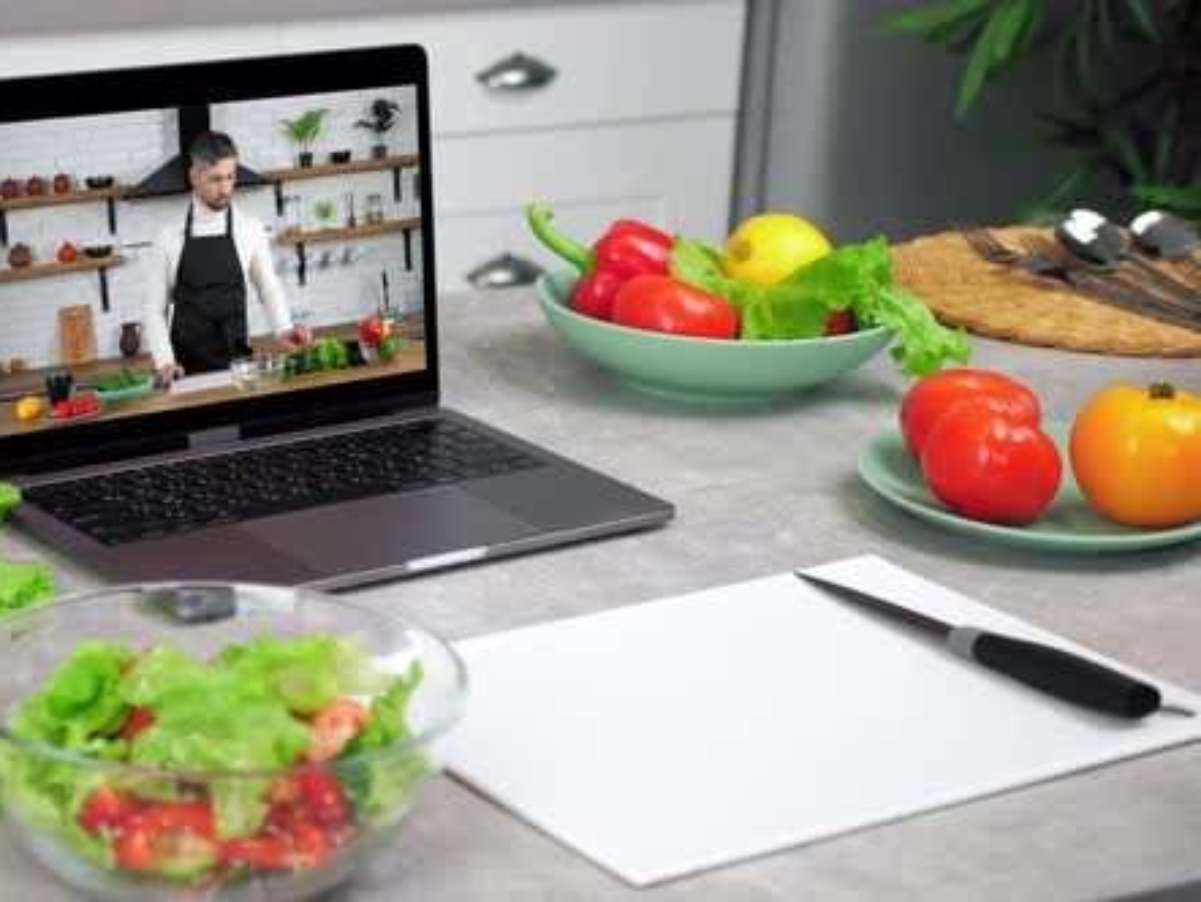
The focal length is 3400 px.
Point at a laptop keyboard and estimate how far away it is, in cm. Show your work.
Location: (273, 479)
Edges: (39, 506), (533, 457)
Span in the image = sqrt((533 - 39)^2 + (506 - 457)^2) = 496 px
True span ≈ 27.1 cm
Distance = focal length * true span / span in the image = 3400 * 27.1 / 496 = 185.8 cm
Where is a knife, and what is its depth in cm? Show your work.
Location: (1020, 658)
Edges: (794, 574), (1158, 707)
Span in the image = sqrt((1158 - 794)^2 + (707 - 574)^2) = 388 px
True span ≈ 18.3 cm
Distance = focal length * true span / span in the image = 3400 * 18.3 / 388 = 160.4 cm
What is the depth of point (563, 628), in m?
1.67
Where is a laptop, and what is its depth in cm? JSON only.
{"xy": [256, 379], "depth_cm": 191.8}
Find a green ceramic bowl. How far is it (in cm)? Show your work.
Location: (702, 354)
Edges: (550, 324), (859, 365)
Span in the image = sqrt((859 - 550)^2 + (365 - 324)^2) = 312 px
True span ≈ 18.6 cm
Distance = focal length * true span / span in the image = 3400 * 18.6 / 312 = 202.7 cm
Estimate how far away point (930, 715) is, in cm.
159.4
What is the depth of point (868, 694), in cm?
161.3
